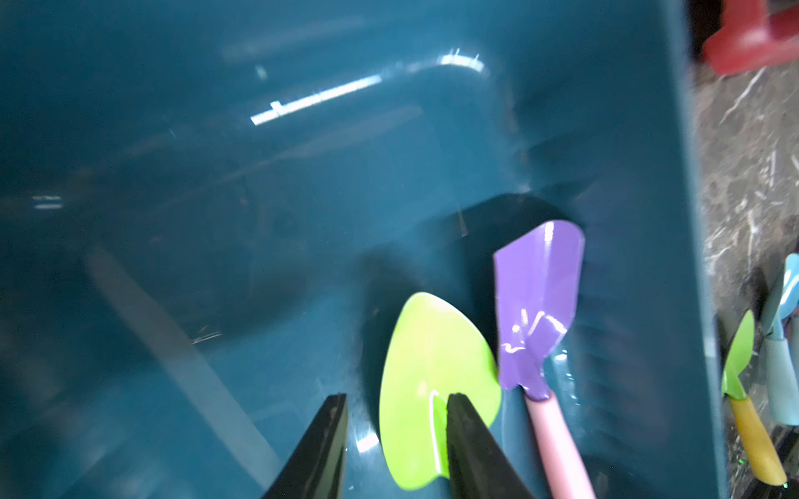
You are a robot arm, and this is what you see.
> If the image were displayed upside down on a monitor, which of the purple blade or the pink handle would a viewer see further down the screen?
The purple blade
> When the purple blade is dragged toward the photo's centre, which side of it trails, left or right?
Right
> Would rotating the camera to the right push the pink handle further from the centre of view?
No
